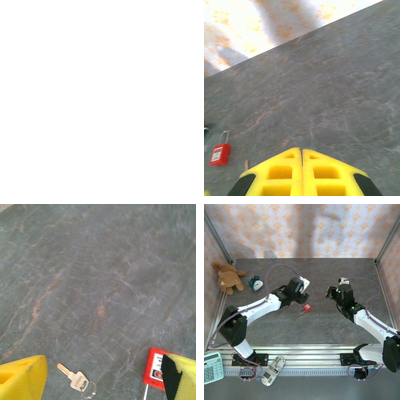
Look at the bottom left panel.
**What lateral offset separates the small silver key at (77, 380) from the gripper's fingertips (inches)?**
Roughly 1.4 in to the left for the small silver key at (77, 380).

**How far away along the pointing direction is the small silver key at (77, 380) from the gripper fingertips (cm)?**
Around 8.5 cm forward.

